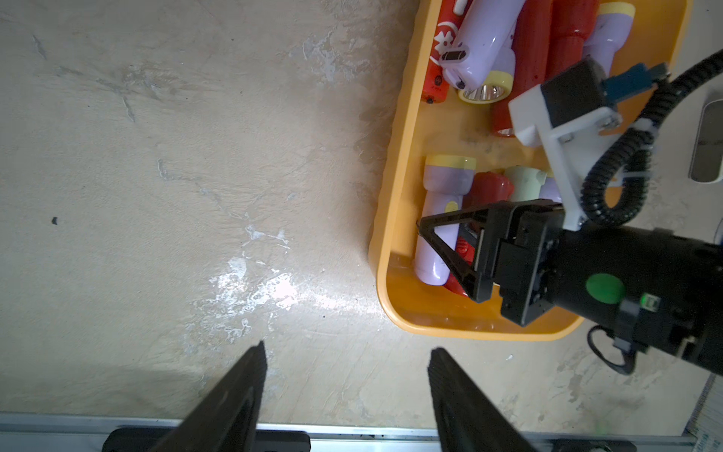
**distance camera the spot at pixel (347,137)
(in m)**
0.243 m

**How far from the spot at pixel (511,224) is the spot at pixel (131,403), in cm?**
35.4 cm

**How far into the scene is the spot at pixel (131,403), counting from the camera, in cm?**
23.7 cm

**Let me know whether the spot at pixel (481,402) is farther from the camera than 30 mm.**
Yes

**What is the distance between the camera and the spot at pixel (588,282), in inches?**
5.3 in

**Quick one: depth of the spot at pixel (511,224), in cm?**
15.7 cm

